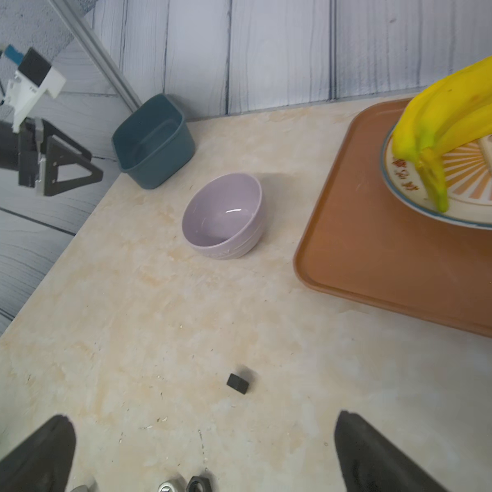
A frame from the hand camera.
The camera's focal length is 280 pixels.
The lilac bowl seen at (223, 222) is positioned to the gripper's right.
The estimated depth of the lilac bowl from the camera is 15.3in.
